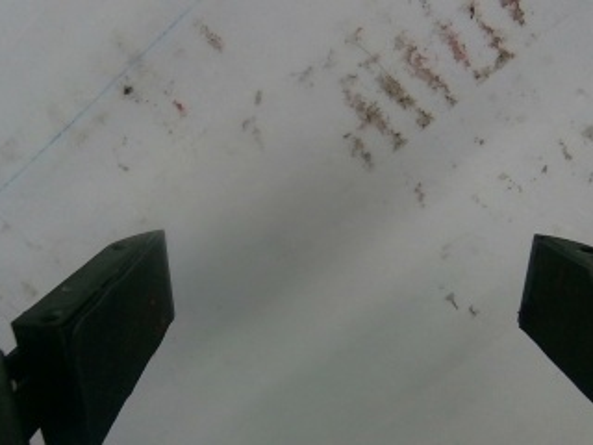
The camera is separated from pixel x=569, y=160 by fourteen centimetres.
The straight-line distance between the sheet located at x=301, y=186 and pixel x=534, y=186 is nine centimetres.
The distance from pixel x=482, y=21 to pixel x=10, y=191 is seventeen centimetres.
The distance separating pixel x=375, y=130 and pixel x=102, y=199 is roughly ten centimetres.
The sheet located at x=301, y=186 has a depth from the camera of fourteen centimetres.
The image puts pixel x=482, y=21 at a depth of thirteen centimetres.
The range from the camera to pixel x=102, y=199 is fourteen centimetres.
